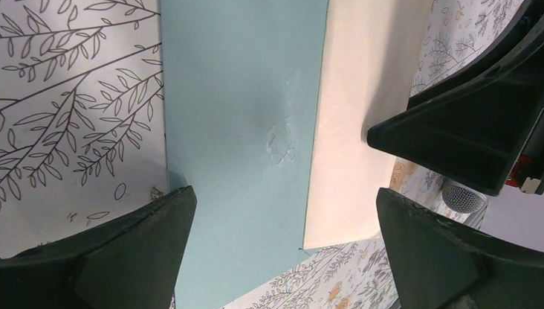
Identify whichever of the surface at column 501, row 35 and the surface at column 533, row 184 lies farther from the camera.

The surface at column 501, row 35.

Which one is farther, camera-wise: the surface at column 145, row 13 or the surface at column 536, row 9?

The surface at column 536, row 9.

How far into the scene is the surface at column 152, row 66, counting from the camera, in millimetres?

Around 124 mm.

